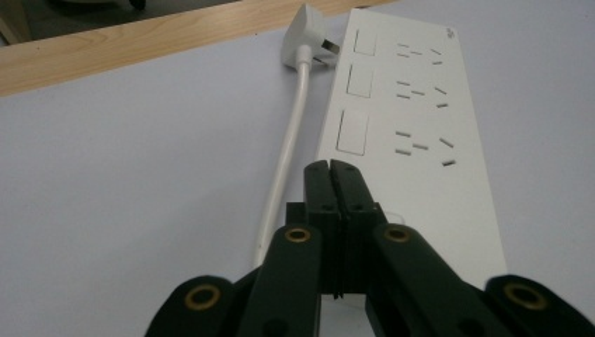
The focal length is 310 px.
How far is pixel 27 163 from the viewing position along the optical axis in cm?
16.0

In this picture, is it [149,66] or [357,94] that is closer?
[357,94]

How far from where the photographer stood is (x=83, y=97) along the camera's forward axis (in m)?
0.191

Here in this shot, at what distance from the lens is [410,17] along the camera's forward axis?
0.294 metres

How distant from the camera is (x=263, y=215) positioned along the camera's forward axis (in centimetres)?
14.3

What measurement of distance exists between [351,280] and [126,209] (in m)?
0.121

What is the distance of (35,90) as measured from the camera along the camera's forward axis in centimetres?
19.1

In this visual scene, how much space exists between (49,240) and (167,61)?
139 mm

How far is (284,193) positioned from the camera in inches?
6.39

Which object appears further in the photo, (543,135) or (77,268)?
(543,135)

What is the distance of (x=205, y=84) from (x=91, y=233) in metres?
0.115

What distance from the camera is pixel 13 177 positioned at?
6.07 inches

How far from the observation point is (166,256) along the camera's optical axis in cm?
13.7

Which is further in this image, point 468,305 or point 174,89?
point 174,89

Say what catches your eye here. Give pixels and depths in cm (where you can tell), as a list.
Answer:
- white plug (306,37): 20.1 cm
- white cable (288,153)
- bare wooden strip (139,42): 26.4 cm

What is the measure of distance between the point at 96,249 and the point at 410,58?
211 millimetres

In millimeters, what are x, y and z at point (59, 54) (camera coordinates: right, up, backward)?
(-194, 93, -246)

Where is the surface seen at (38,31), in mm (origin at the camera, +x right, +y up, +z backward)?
(-1120, 593, -1307)
